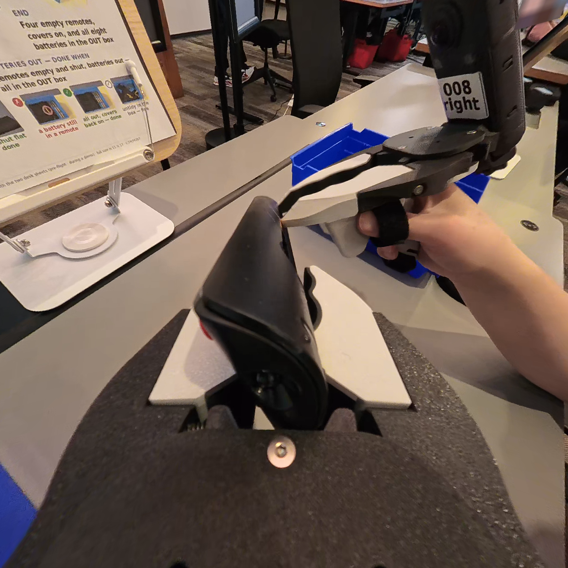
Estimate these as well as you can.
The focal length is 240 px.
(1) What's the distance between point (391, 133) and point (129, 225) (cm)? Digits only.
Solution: 82.3
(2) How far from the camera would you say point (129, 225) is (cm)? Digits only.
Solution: 40.8
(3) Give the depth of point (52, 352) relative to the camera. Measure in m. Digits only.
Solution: 0.283
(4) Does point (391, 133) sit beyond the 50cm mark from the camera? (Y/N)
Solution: Y
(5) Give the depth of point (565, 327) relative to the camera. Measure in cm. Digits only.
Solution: 24.6
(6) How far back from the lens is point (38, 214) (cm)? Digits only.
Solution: 140.5
